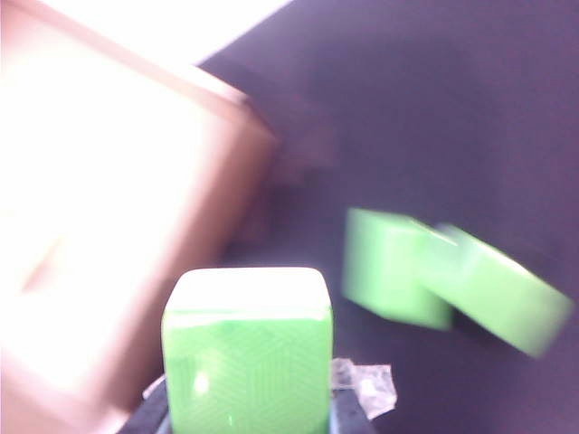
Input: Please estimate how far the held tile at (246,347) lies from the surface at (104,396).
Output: about 193mm
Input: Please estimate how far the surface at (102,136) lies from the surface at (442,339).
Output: about 212mm
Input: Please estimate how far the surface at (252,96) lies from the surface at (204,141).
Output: about 36mm
